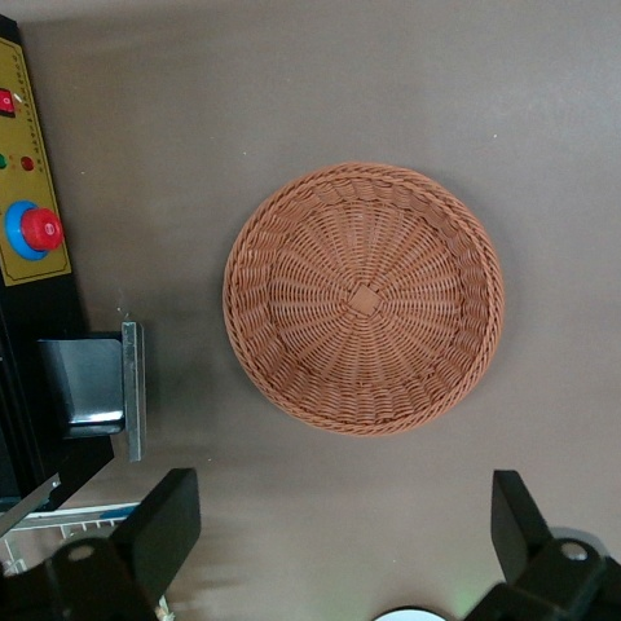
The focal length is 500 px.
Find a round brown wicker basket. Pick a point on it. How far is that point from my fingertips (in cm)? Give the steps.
Where the fingertips would meet: pixel (349, 478), depth ≈ 16.3 cm
Round brown wicker basket: pixel (364, 295), depth ≈ 56.0 cm
Forward = object depth − fingertip depth = 56.0 − 16.3 = 39.7 cm
Right of the fingertips ≈ -1.3 cm
Down from the fingertips ≈ -7.6 cm
Straight-line distance = √(forward² + right² + down²) = √(39.7² + (-1.3)² + (-7.6)²) = 40.4 cm
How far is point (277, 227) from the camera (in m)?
0.53
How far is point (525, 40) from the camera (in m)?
0.50
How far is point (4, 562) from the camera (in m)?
0.68
